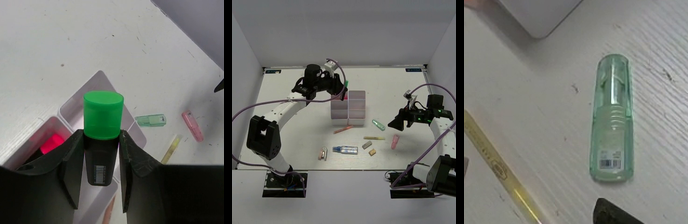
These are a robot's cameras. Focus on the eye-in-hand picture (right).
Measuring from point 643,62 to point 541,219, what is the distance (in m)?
0.126

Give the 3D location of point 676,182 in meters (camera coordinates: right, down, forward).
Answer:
(0.062, 0.045, 0.277)

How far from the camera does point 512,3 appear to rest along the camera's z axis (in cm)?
26.8

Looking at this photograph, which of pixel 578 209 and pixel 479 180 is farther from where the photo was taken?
pixel 479 180

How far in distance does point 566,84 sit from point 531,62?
0.109 feet

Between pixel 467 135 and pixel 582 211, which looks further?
pixel 467 135

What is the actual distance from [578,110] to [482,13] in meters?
0.117

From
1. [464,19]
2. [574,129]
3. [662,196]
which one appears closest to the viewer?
[662,196]

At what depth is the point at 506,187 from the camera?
0.966ft

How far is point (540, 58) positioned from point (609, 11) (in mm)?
58

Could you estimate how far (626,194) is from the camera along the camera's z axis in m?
0.282

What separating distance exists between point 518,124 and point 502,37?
0.239 feet

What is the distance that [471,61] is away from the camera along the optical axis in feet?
1.106

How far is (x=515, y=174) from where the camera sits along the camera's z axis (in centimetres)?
30.4

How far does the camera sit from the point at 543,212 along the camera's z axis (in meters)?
0.292

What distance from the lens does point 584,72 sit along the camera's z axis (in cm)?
31.1

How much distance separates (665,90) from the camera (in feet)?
0.964

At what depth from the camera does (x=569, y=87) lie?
311 millimetres

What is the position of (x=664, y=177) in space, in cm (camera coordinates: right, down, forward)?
(5.5, 4.2, 28.0)

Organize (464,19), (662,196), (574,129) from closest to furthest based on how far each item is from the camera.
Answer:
(662,196)
(574,129)
(464,19)

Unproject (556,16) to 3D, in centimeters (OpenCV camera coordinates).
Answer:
(-1.5, -6.7, 31.3)
